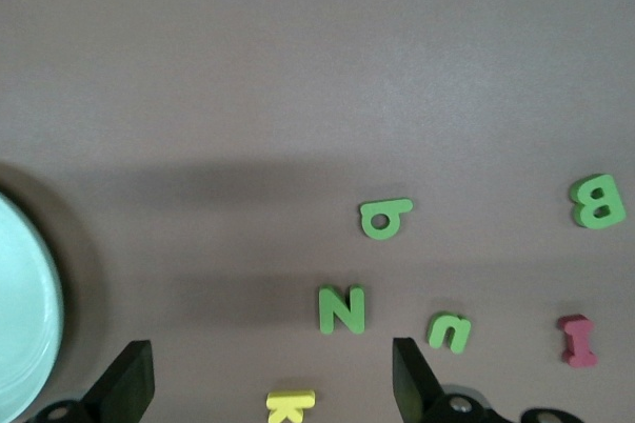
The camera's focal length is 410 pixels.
1. If a plate must go to the right of both the dark red letter near [576, 339] and the yellow letter near [291, 406] in the image, which one must it go beside, the yellow letter near [291, 406] or the dark red letter near [576, 339]?
The dark red letter.
2. Imagine wiping the image blank with a sideways stroke beginning at the right border. Does the dark red letter near [576, 339] vanish ahead of the centre point?
Yes.
